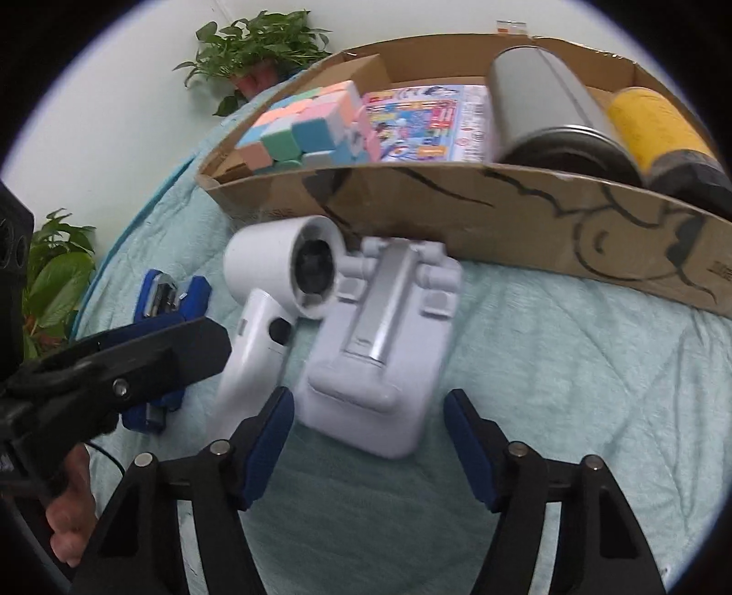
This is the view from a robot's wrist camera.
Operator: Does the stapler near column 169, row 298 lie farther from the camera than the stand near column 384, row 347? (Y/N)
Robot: Y
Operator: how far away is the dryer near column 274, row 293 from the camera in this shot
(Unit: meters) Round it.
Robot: 0.14 m
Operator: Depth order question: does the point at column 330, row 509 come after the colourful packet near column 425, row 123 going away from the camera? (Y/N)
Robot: N
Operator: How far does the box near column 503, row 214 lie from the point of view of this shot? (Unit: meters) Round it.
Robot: 0.11 m
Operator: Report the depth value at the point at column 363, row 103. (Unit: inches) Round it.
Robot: 9 in
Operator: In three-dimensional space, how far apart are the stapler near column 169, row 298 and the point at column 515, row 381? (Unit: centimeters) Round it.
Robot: 25 cm
